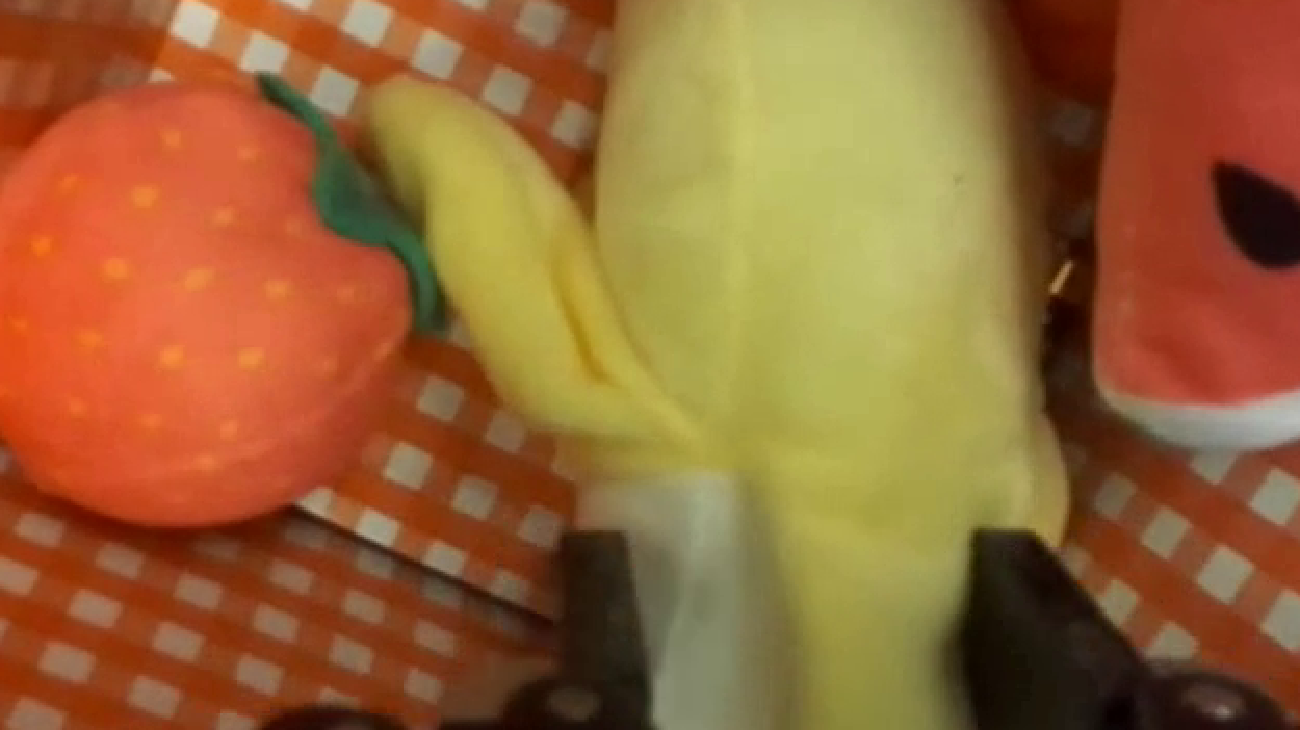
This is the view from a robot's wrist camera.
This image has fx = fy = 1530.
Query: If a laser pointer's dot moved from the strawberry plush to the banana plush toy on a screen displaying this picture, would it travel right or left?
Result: Right.
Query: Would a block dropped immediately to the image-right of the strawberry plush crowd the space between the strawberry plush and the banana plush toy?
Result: Yes.
